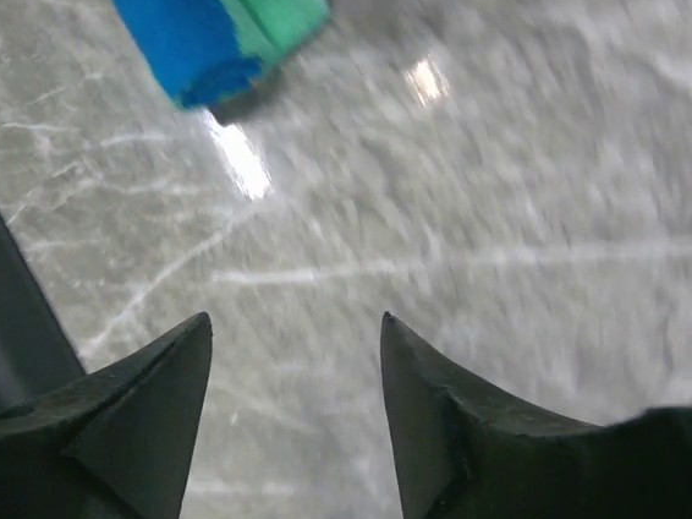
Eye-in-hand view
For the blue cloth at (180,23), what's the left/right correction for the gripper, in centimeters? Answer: 5.1 to the left
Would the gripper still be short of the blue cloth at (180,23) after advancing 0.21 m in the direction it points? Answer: no
